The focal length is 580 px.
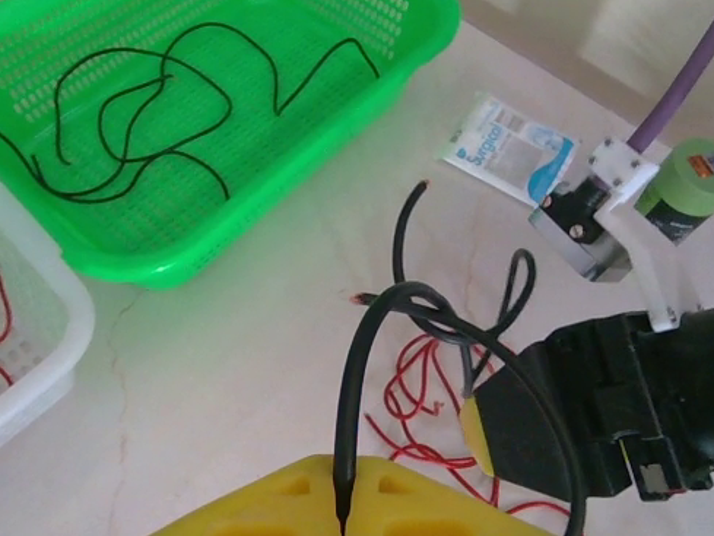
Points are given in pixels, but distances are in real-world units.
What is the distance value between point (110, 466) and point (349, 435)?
33.4 centimetres

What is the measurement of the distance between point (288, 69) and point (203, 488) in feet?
1.228

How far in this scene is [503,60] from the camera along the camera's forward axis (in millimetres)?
579

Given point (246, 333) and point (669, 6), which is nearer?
point (246, 333)

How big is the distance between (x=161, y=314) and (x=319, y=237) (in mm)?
135

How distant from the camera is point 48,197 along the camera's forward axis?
1.462 feet

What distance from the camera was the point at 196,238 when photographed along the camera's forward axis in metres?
0.340

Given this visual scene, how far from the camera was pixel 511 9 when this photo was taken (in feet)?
2.083

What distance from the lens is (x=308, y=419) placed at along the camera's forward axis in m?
0.391

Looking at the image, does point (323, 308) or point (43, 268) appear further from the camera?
point (323, 308)

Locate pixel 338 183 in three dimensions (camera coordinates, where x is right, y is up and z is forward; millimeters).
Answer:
(-16, 71, 488)

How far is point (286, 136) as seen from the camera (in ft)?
1.646

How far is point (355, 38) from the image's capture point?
553 millimetres

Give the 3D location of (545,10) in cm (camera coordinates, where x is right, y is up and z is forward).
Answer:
(19.8, 27.0, 61.1)

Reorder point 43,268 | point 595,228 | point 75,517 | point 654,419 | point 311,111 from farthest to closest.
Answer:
point 311,111, point 75,517, point 43,268, point 595,228, point 654,419

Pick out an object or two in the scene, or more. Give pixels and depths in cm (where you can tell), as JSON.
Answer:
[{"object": "thin black cable", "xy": [359, 351]}, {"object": "white basket", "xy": [59, 307], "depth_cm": 31.6}, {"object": "green tape roll", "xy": [691, 181], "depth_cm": 38.7}, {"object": "green basket", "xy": [16, 35], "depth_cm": 42.7}, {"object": "packet", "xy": [508, 145], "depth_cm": 51.8}]

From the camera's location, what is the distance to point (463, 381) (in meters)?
0.405

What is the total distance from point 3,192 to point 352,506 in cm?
34.3
